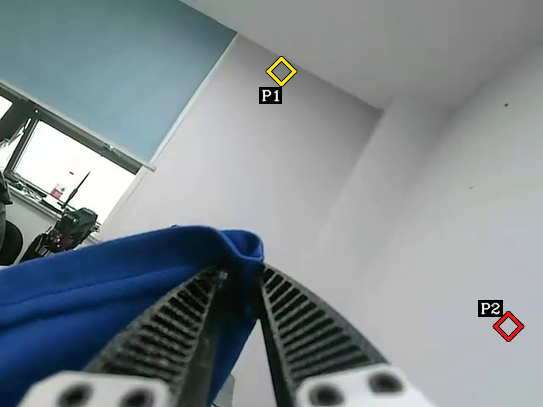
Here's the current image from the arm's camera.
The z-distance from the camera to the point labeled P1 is 206 cm.
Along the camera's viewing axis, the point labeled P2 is 81 cm out.
